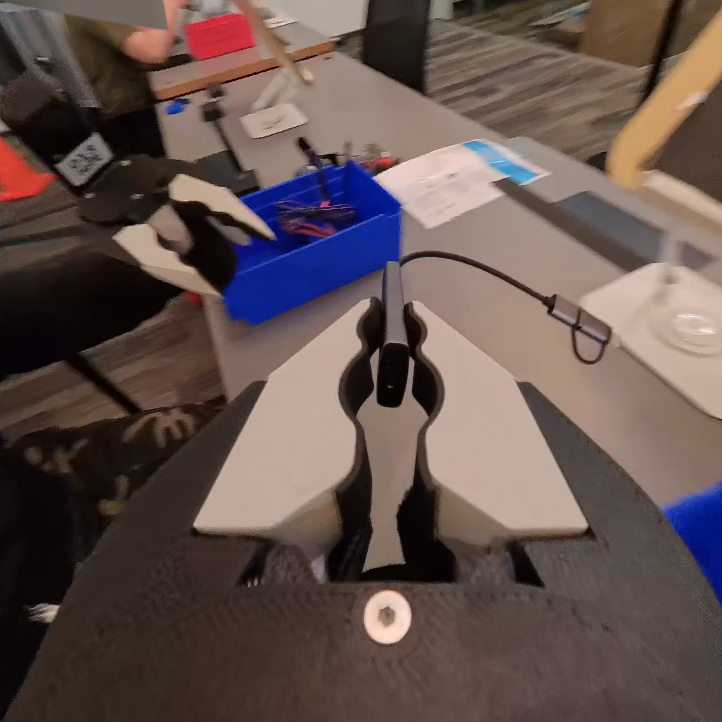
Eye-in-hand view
lens-to-grey hub at (393, 331) distance (mm) ... 118
pixel (420, 562) or pixel (355, 288) in front ... pixel (420, 562)
pixel (579, 33) camera distance (mm) ... 2912
less depth (the blue bin at (314, 264) vs pixel (194, 336)) ... blue bin at (314, 264)
estimated depth of pixel (151, 422) (mm) ... 582
pixel (15, 461) depth (from camera) (mm) ... 444
pixel (356, 472) distance to camera (mm) ... 74
